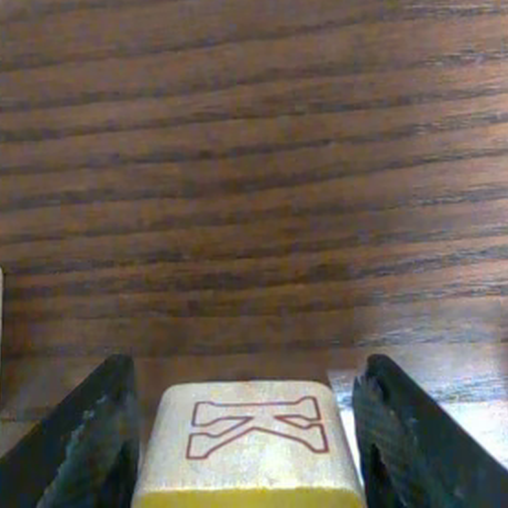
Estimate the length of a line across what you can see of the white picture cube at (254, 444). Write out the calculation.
Real span ≈ 2.8 cm
Opposite edges: (149, 444), (347, 444)
Span in the image = 347 - 149 = 198 px
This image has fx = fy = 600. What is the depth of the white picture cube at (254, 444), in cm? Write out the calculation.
Depth = focal length * real span / span in the image = 600 * 2.8 / 198 = 8.5 cm
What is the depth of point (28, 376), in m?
0.104
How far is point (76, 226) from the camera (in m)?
0.102
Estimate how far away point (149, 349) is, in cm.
10.4
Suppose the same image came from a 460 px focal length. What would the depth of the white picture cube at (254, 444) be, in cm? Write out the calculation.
Depth = focal length * real span / span in the image = 460 * 2.8 / 198 = 6.5 cm
